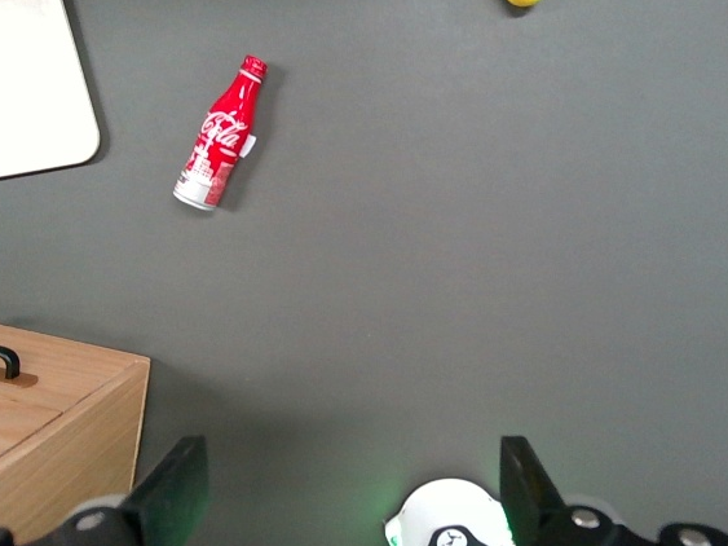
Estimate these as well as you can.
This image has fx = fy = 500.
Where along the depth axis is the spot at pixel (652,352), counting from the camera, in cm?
66.1 cm
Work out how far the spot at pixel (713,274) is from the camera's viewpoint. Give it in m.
0.638 m
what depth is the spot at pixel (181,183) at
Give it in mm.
595 mm
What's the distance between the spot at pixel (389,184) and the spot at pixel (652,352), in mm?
423 mm
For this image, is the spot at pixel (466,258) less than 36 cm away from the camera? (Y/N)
N
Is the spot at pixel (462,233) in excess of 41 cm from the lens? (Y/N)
Y
